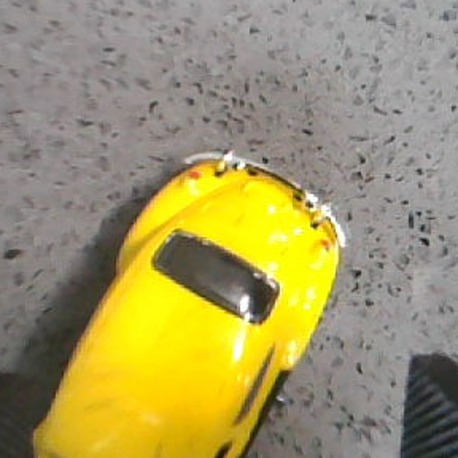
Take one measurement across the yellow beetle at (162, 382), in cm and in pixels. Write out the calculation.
True size ~ 4.2 cm
Edge pixels: (80, 341), (256, 429)
Apparent size = sqrt((256 - 80)**2 + (429 - 341)**2) = 197 px
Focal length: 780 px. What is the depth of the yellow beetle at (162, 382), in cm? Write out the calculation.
Distance from the camera = focal length * true size / apparent size = 780 * 4.2 / 197 = 16.6 cm
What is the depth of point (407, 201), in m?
0.18
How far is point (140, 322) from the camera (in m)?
0.16
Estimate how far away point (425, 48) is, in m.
0.18
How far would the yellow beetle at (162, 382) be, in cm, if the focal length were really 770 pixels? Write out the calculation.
Distance from the camera = focal length * true size / apparent size = 770 * 4.2 / 197 = 16.4 cm
